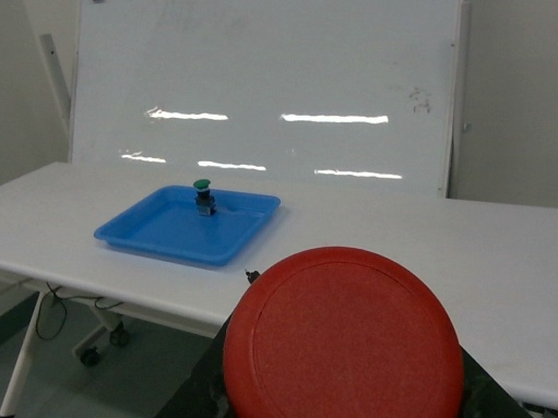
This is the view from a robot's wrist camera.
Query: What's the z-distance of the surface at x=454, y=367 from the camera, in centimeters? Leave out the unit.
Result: 6.7
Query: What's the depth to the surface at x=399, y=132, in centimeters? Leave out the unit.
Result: 101.3
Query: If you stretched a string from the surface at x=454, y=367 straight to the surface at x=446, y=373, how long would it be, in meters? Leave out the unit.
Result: 0.002
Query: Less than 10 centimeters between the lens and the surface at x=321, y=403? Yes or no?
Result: yes
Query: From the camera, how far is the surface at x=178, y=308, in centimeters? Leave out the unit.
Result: 72.5
